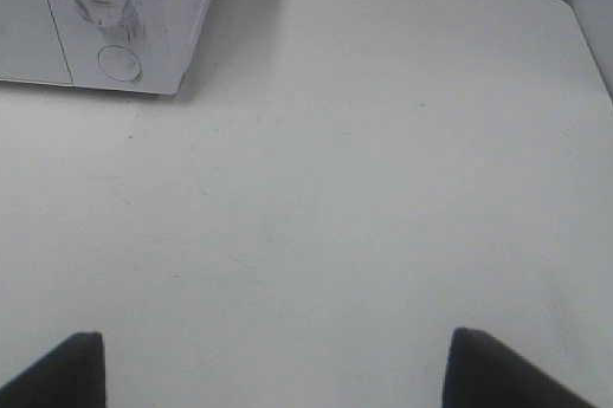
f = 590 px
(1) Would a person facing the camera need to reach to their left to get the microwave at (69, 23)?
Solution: No
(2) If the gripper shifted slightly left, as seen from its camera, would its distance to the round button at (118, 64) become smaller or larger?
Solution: Smaller
